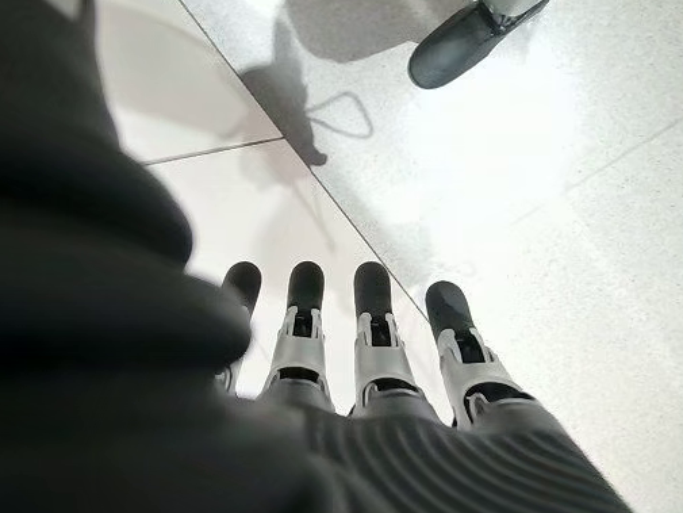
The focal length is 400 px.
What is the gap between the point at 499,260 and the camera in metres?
0.648

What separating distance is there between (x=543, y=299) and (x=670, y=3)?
1.309 ft

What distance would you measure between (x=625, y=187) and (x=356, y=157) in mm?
372

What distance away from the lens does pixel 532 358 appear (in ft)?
2.258

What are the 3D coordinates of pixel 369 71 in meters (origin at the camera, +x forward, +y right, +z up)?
(0.591, 0.039, 0.265)

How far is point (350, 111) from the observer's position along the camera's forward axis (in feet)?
2.007

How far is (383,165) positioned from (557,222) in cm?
26.5

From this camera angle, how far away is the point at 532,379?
0.699 metres

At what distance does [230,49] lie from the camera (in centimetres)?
60.5

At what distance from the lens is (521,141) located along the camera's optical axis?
591mm

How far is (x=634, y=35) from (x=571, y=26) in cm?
7.3

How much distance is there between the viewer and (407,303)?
68.2cm

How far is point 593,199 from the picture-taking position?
0.609 meters

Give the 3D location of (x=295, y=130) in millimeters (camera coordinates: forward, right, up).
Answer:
(631, -73, 197)

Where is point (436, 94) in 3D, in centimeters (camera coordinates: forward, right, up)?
(59.2, 13.2, 22.9)

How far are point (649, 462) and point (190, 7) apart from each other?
1.038 metres

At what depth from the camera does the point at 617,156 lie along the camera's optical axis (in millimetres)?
585

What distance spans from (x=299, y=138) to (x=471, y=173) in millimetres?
263
